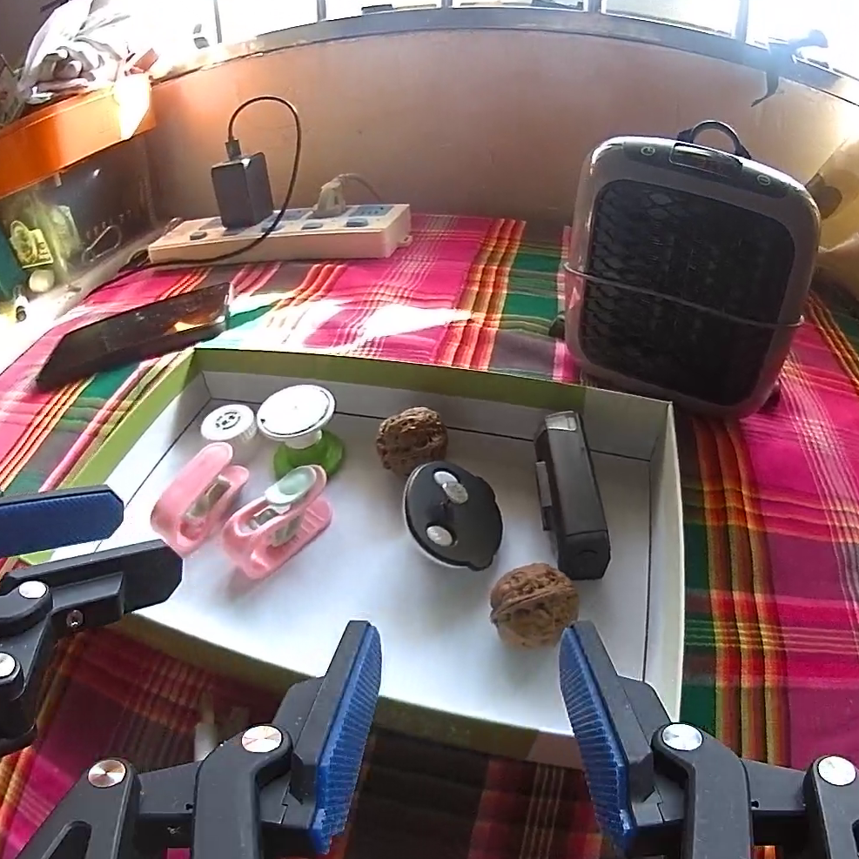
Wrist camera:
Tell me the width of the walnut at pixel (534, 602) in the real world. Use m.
0.029 m
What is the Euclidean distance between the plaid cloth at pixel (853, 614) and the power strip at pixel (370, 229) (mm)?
409 mm
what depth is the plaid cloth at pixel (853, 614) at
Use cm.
18.2 cm
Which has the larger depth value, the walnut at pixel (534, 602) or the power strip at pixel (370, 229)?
The power strip
